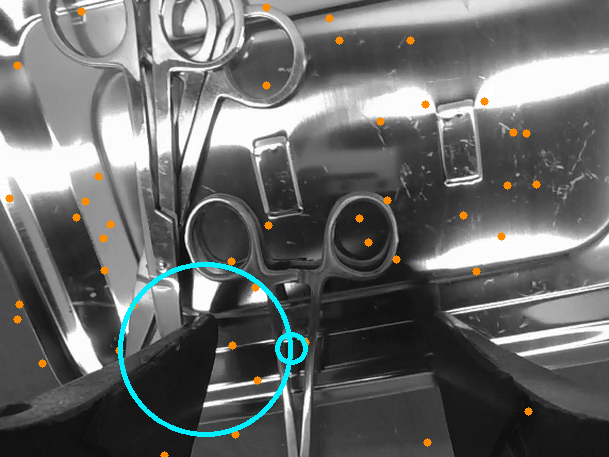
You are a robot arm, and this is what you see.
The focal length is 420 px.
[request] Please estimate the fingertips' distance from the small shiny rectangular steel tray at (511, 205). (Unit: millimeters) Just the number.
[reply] 75
